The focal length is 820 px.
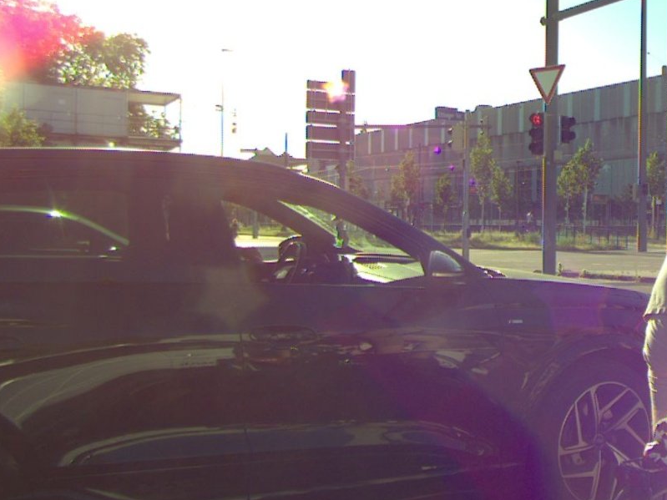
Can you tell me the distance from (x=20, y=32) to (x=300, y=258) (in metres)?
56.9

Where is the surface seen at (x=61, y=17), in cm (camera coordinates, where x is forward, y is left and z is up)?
(7078, 2102, 1791)

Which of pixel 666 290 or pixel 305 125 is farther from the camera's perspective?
pixel 305 125

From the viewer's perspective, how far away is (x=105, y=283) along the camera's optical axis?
312cm

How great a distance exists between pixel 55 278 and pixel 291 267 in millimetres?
1925

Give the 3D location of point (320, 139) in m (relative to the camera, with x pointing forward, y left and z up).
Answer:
(33.56, 0.38, 4.23)

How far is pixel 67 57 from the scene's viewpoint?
6560 centimetres

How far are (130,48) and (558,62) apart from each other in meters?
57.9

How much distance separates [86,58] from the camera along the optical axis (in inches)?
2669

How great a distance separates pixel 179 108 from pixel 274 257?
46.7 metres

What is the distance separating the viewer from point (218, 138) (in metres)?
45.0

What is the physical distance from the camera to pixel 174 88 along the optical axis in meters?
50.0

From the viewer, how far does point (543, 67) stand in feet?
51.2

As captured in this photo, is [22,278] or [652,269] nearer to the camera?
[652,269]

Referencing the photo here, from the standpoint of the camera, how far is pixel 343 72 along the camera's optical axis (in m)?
33.6

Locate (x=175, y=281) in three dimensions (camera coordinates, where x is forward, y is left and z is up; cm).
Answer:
(315, 54, -11)

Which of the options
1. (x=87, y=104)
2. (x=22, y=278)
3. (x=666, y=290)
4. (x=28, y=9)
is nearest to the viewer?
(x=666, y=290)

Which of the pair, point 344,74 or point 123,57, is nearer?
point 344,74

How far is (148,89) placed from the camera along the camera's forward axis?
51124 mm

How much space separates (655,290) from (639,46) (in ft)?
129

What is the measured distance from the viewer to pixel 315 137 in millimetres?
33476

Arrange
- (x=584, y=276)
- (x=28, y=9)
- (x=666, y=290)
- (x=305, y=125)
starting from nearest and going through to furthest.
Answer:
(x=666, y=290), (x=584, y=276), (x=305, y=125), (x=28, y=9)

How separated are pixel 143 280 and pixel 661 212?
1.85m
